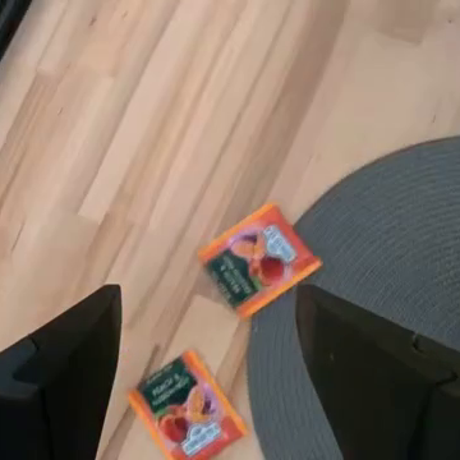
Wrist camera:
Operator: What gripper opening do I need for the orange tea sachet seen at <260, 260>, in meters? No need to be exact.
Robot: About 0.07 meters
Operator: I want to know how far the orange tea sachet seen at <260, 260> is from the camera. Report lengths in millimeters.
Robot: About 328 millimeters
